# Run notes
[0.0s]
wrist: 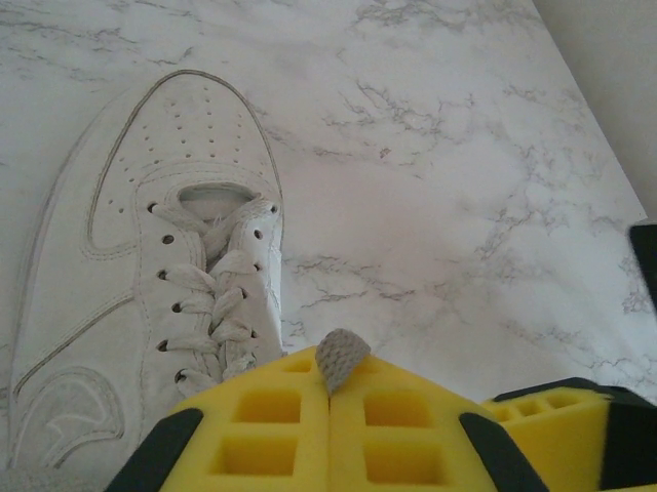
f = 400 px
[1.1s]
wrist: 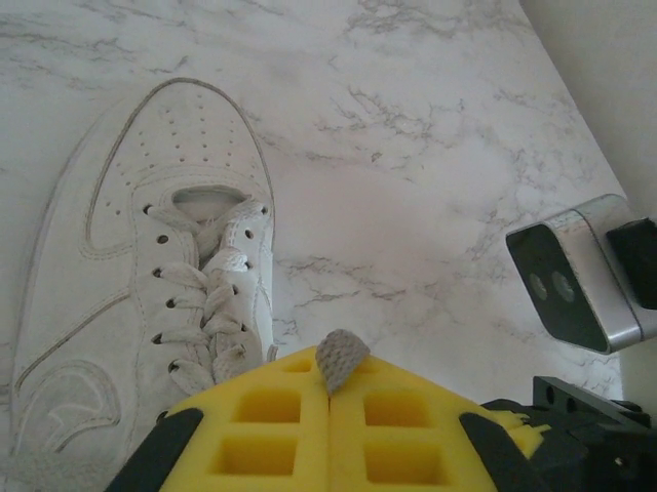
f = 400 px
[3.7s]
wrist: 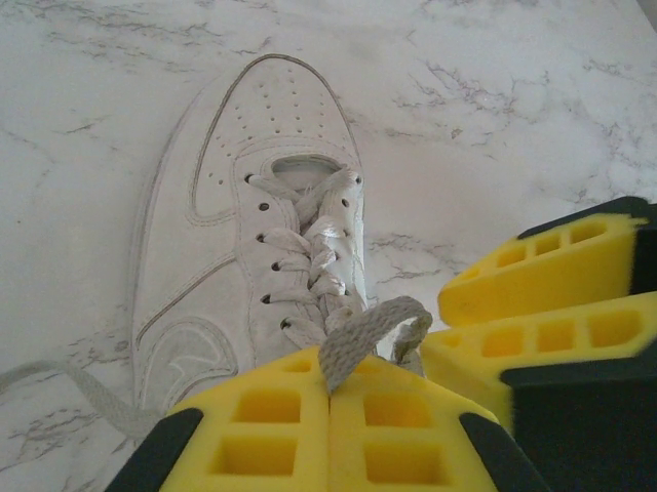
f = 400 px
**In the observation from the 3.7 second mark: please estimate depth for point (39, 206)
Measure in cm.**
17.6

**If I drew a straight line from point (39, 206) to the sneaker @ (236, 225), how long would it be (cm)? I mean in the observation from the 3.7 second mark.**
10.1

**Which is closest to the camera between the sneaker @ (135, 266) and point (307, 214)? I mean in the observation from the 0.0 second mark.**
sneaker @ (135, 266)

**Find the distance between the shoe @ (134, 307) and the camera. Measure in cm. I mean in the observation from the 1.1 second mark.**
12.8

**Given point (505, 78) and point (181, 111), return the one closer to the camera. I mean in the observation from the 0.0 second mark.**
point (181, 111)

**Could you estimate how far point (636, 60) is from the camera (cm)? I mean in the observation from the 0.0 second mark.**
53.6

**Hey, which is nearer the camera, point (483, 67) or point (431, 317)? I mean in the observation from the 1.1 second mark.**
point (431, 317)

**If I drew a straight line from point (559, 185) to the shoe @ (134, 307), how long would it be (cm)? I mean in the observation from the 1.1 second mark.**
46.3

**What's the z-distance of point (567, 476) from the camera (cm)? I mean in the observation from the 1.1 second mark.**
9.2

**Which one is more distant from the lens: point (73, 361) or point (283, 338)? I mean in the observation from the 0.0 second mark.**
point (283, 338)

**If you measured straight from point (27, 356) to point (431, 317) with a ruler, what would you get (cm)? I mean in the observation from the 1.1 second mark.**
22.9

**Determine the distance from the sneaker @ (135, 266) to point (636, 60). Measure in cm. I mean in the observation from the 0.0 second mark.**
67.8

